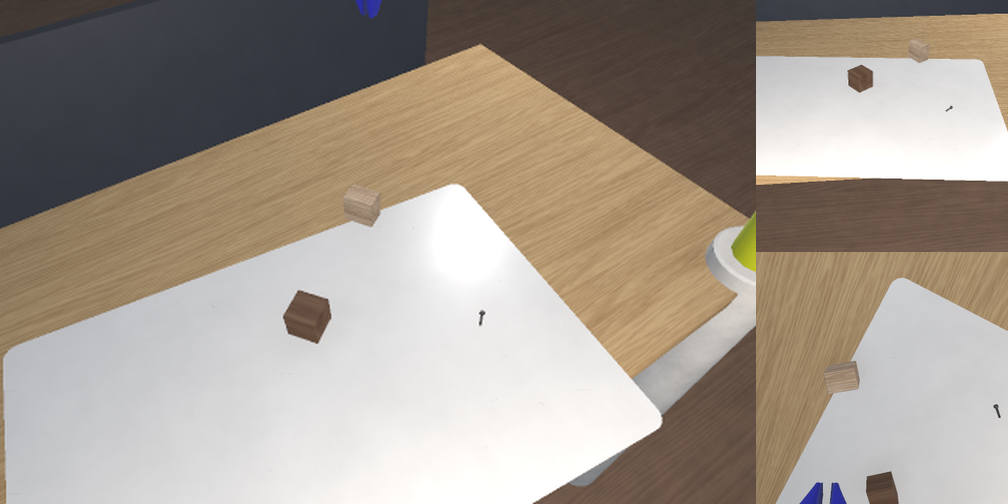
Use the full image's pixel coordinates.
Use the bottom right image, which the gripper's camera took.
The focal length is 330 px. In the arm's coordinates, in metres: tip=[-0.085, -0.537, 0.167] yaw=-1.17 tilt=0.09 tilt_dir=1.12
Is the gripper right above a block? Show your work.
Block: at (841, 377)
Where the gripper would land: (853, 374)
Gap right in the image ≈ -0.013 m
Gap up in the image ≈ -0.003 m
Image right, in the arm's axes = (cos(yaw), sin(yaw)) = (cos(-1.17), sin(-1.17)) = (0.390, -0.921)
Image up, in the arm's axes = (-sin(yaw), cos(yaw)) = (0.921, 0.390)
Move = gap right · image right + gap up · image up = -0.013 · (0.390, -0.921) + (-0.003) · (0.921, 0.390) = (-0.008, 0.011) m
Target = tip + move = (-0.085, -0.537) + (-0.008, 0.011) = (-0.093, -0.526) m
Distance to move = √((-0.008)² + 0.011²) = 0.014 m
Lined up (within 0.02 m)? 0.014 < 0.02, so yes
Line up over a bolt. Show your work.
Bolt: at (996, 408)
Where the gripper would land: (853, 374)
Gap right in the image ≈ 0.175 m
Gap up in the image ≈ -0.046 m
Image right, in the arm's axes = (cos(yaw), sin(yaw)) = (cos(-1.17), sin(-1.17)) = (0.390, -0.921)
Image up, in the arm's axes = (-sin(yaw), cos(yaw)) = (0.921, 0.390)
Move = gap right · image right + gap up · image up = 0.175 · (0.390, -0.921) + (-0.046) · (0.921, 0.390) = (0.026, -0.179) m
Target = tip + move = (-0.085, -0.537) + (0.026, -0.179) = (-0.059, -0.716) m
Distance to move = √(0.026² + (-0.179)²) = 0.181 m
Lined up before moving (within 0.02 m)? 0.181 ≥ 0.02, so no
